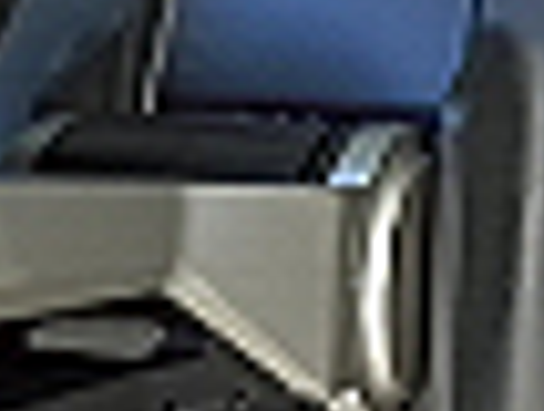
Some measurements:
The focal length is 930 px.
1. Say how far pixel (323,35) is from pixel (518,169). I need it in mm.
139
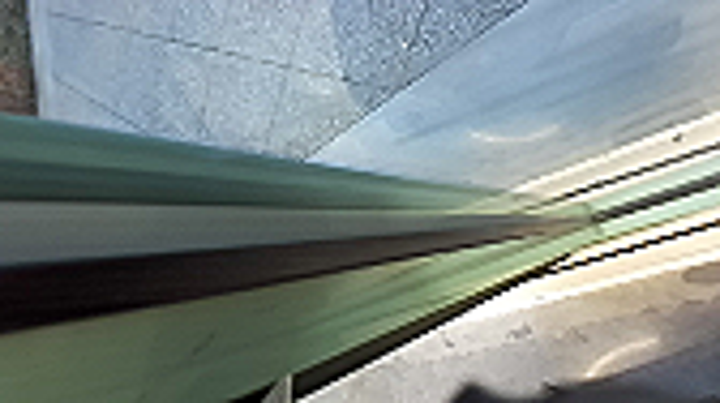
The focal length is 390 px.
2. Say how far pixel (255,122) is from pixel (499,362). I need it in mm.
1020
